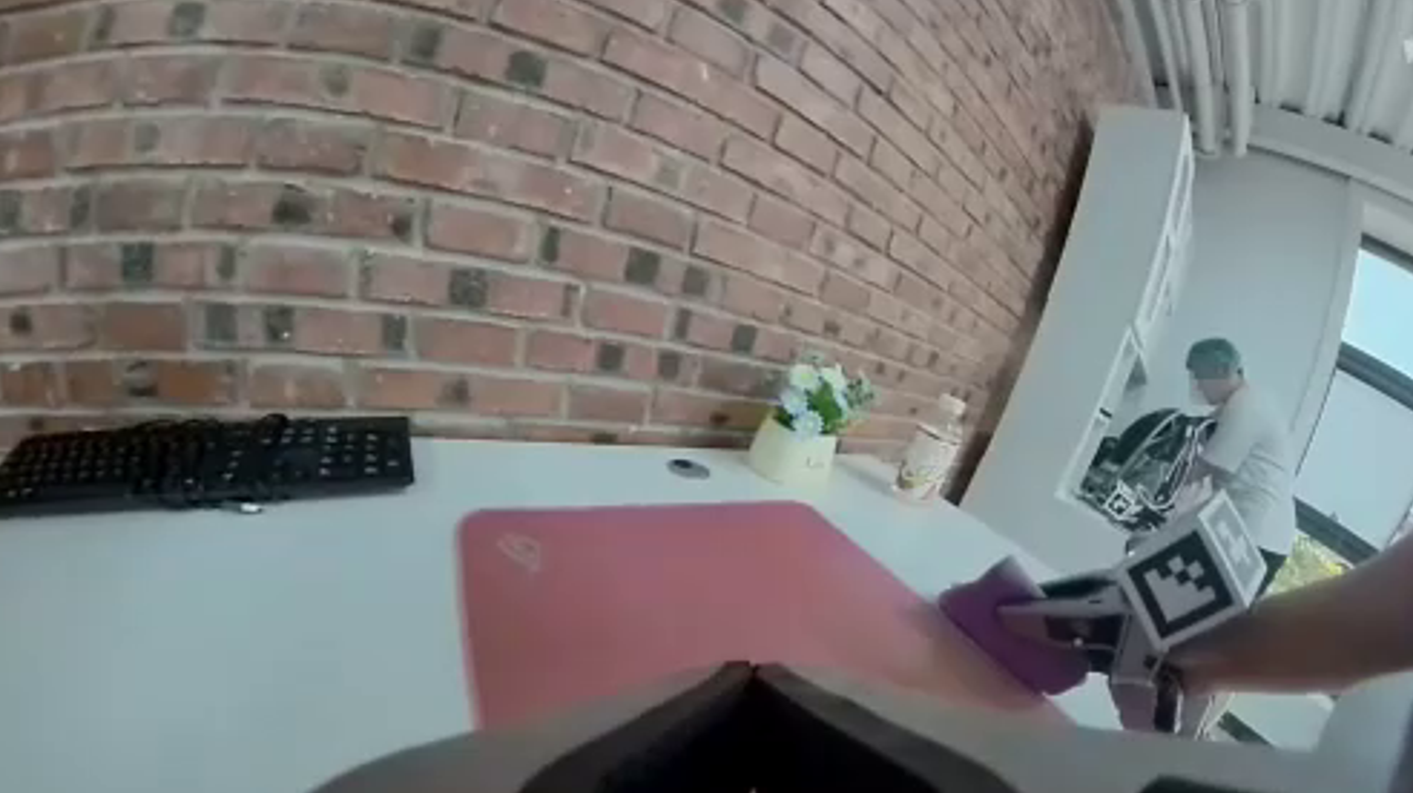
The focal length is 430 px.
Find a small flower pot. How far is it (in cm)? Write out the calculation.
Position in the image: (796, 464)
Endpoints: (754, 445), (831, 469)
Span in the image = √((831 - 754)² + (469 - 445)²) = 81 px
Physical span ≈ 11.7 cm
Depth = focal length × physical span / span in the image = 430 × 11.7 / 81 = 62.1 cm
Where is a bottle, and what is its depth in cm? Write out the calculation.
Position in the image: (923, 466)
Endpoints: (911, 497), (954, 397)
Span in the image = √((954 - 911)² + (497 - 397)²) = 109 px
Physical span ≈ 17.3 cm
Depth = focal length × physical span / span in the image = 430 × 17.3 / 109 = 68.2 cm
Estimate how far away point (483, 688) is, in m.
0.198
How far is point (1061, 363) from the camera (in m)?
1.056
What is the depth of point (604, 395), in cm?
54.2
